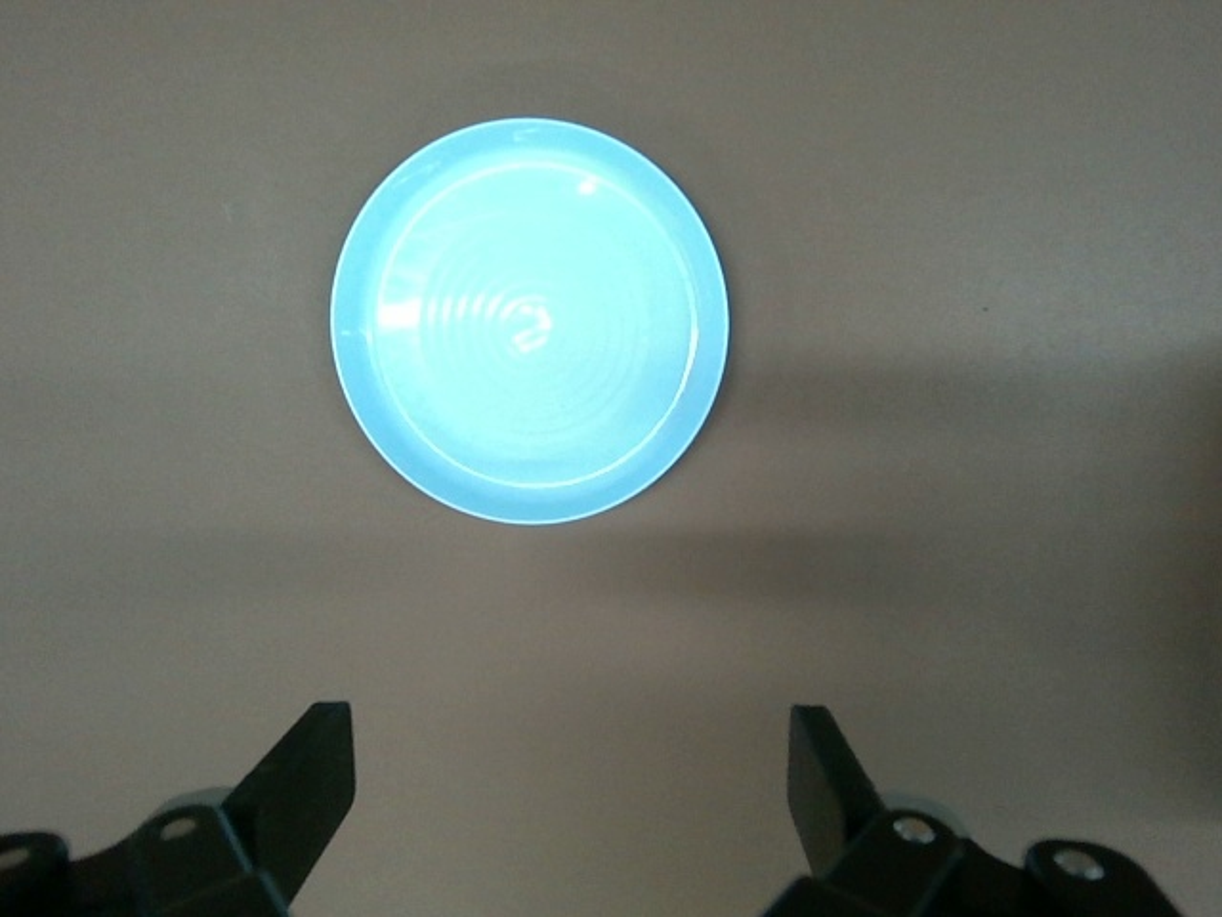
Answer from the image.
Prompt: Give your best guess for how wide the empty blue plate located at (x=529, y=321) is. (in centimetres)
Response: 18.6 cm

Prompt: I want to know how far the empty blue plate located at (x=529, y=321) is from the camera. (in centimetres)
Response: 35.6 cm

